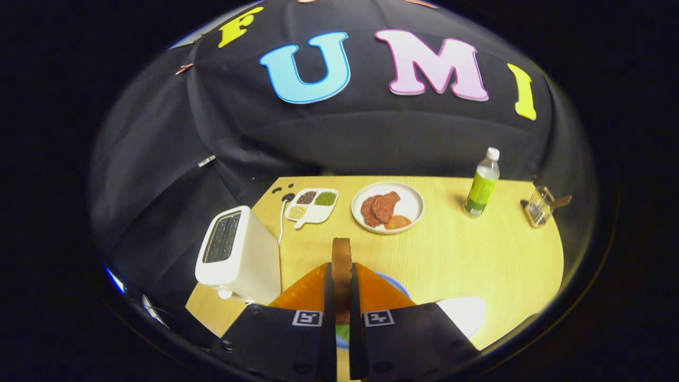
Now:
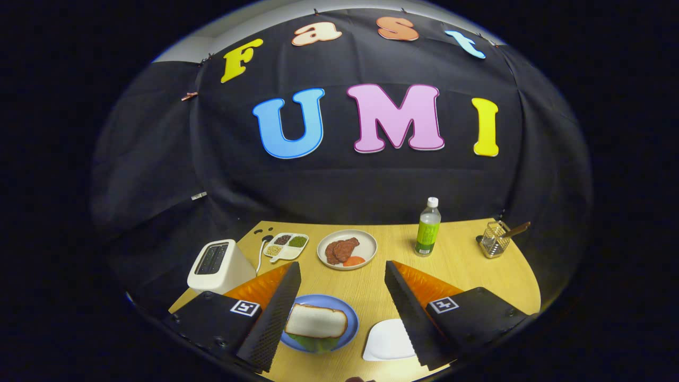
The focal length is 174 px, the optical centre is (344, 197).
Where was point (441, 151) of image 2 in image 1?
[485, 103]
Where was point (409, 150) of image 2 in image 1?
[453, 98]
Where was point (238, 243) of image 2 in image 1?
[254, 208]
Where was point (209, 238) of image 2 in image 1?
[220, 206]
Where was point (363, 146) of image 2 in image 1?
[400, 87]
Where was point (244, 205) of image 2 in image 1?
[258, 162]
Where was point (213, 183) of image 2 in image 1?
[221, 144]
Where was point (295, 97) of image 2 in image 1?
[311, 42]
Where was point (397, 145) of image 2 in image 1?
[439, 90]
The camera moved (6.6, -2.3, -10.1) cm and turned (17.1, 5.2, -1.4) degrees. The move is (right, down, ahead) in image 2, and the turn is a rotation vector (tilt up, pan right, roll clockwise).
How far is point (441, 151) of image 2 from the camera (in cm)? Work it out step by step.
Same point in image 1: (485, 103)
Lens distortion: too large to triangulate
Depth by eye: about 55.1 cm
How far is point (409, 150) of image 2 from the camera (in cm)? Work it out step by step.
Same point in image 1: (453, 98)
Lens distortion: too large to triangulate
Depth by eye: about 57.8 cm
